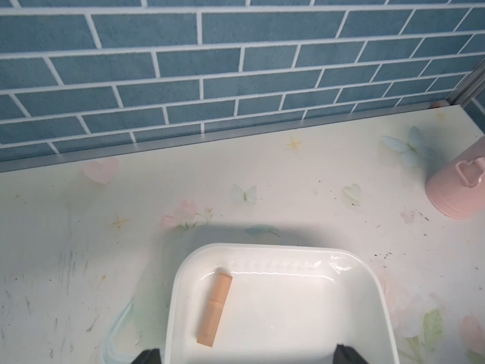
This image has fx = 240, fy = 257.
Query: Given the gripper's current pointing direction, how far ahead of the fingertips is the tan tube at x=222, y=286 (centimetres)?
Result: 17.5 centimetres or so.
Query: which way to nudge the arm for the tan tube, left or right
Result: Looks like left.
